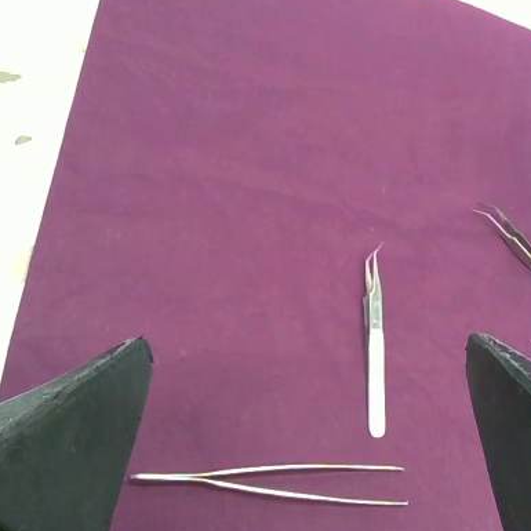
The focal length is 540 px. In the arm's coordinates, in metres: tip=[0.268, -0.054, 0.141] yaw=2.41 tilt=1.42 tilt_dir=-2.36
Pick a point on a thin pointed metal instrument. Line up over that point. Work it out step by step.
Thin pointed metal instrument: at (515, 240)
Where the gripper would land: (213, 448)
Gap right in the picture: about 0.202 m
Gap up in the picture: about 0.165 m
Picture right, in the arm's axes = (cos(yaw), sin(yaw)) = (cos(2.41), sin(2.41)) = (-0.744, 0.668)
Picture up, in the arm's axes = (-sin(yaw), cos(yaw)) = (-0.668, -0.744)
Move = gap right * picture right + gap up * picture up = 0.202 * (-0.744, 0.668) + 0.165 * (-0.668, -0.744) = (-0.261, 0.012) m
Target = tip + move = (0.268, -0.054) + (-0.261, 0.012) = (0.007, -0.042) m
Length of the move = sqrt((-0.261)^2 + 0.012^2) = 0.261 m
Already lined up (within 0.02 m)? 0.261 >= 0.02, so no
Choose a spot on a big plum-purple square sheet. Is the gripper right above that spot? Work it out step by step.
Big plum-purple square sheet: at (291, 109)
Where the gripper would land: (213, 448)
Gap right in the picture: about 0.026 m
Gap up in the picture: about 0.236 m
Picture right, in the arm's axes = (cos(yaw), sin(yaw)) = (cos(2.41), sin(2.41)) = (-0.744, 0.668)
Picture up, in the arm's axes = (-sin(yaw), cos(yaw)) = (-0.668, -0.744)
Move = gap right * picture right + gap up * picture up = 0.026 * (-0.744, 0.668) + 0.236 * (-0.668, -0.744) = (-0.177, -0.158) m
Target = tip + move = (0.268, -0.054) + (-0.177, -0.158) = (0.091, -0.212) m
Length of the move = sqrt((-0.177)^2 + (-0.158)^2) = 0.237 m
Lined up (within 0.02 m)? 0.237 >= 0.02, so no
